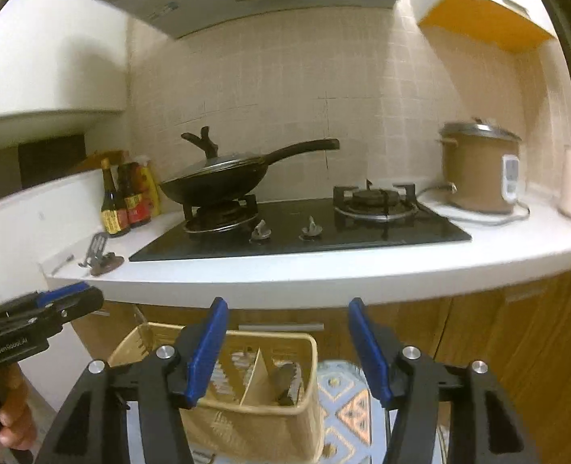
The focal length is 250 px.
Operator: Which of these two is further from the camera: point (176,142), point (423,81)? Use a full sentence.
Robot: Looking at point (176,142) and point (423,81), the one further back is point (176,142).
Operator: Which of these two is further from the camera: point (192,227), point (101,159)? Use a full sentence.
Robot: Looking at point (192,227) and point (101,159), the one further back is point (101,159).
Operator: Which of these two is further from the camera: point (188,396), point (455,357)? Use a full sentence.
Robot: Looking at point (188,396) and point (455,357), the one further back is point (455,357).
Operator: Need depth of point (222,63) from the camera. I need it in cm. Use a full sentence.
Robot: The camera sees point (222,63) at a depth of 76.6 centimeters.
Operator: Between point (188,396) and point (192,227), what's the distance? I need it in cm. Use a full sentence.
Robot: The real-world distance between point (188,396) and point (192,227) is approximately 61.4 centimeters.
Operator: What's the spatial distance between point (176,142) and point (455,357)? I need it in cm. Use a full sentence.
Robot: The actual distance between point (176,142) and point (455,357) is close to 113.2 centimeters.
